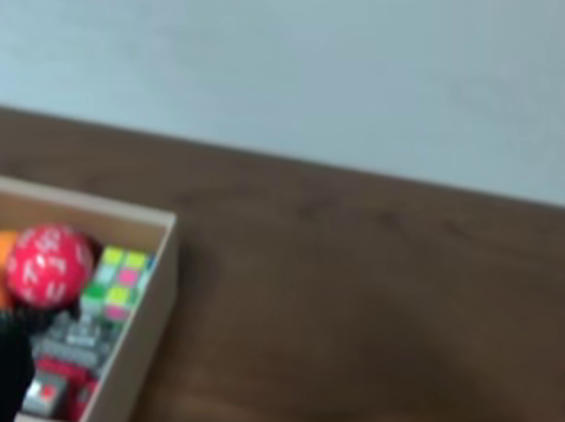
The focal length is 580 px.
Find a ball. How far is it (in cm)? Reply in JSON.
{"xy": [49, 257], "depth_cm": 42.9}
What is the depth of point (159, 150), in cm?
70.4
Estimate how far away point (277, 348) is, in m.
0.506
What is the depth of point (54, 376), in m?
0.371
